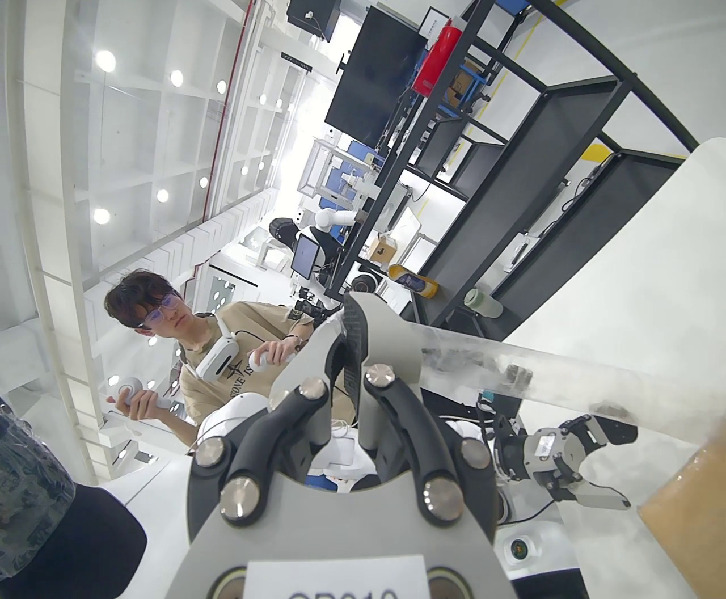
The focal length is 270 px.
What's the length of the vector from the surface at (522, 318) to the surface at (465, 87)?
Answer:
3.180 m
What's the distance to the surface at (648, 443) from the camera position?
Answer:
0.355 m
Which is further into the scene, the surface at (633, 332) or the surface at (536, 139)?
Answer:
the surface at (536, 139)
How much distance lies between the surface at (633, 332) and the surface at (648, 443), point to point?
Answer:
0.175 m
